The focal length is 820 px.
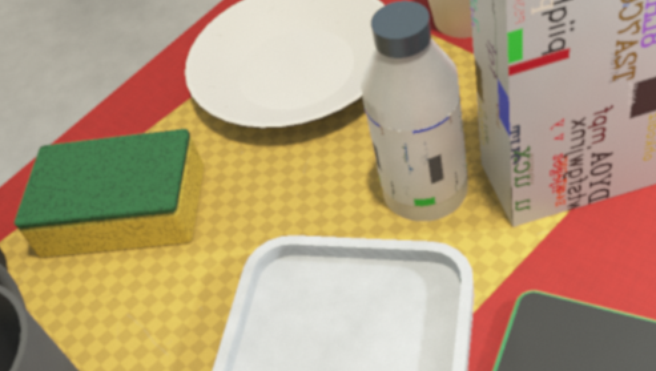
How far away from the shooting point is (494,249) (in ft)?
1.56

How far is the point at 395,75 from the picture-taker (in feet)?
1.39

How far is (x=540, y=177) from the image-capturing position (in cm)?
45.6

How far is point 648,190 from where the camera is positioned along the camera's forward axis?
48.3 centimetres

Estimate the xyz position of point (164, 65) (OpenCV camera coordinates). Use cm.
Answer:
(-12.9, -9.4, 64.6)

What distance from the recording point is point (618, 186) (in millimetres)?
478

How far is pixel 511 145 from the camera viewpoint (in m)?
0.43

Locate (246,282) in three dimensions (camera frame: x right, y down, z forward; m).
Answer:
(-0.047, 0.056, 0.476)

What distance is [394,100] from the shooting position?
42.9 centimetres

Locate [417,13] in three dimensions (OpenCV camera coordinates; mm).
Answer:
(45, -87, 416)

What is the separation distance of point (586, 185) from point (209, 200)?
0.24 metres

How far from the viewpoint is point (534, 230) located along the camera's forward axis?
480 millimetres

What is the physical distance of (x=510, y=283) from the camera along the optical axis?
46.0 centimetres
